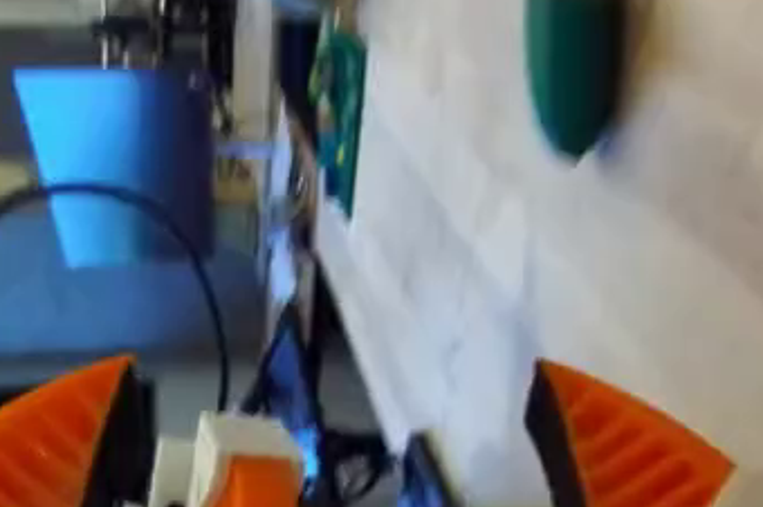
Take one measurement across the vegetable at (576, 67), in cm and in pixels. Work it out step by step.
Actual size ≈ 3.5 cm
Edges: (531, 65), (623, 71)
Size in pixels = √((623 - 531)² + (71 - 65)²) = 92 px
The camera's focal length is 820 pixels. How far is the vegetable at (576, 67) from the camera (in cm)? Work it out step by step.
Distance from the camera = focal length · actual size / size in pixels = 820 · 3.5 / 92 = 31.2 cm
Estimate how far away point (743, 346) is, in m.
0.262
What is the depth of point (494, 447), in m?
0.473
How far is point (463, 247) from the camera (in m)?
0.511
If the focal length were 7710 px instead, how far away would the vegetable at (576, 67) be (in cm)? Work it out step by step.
Distance from the camera = focal length · actual size / size in pixels = 7710 · 3.5 / 92 = 293.3 cm
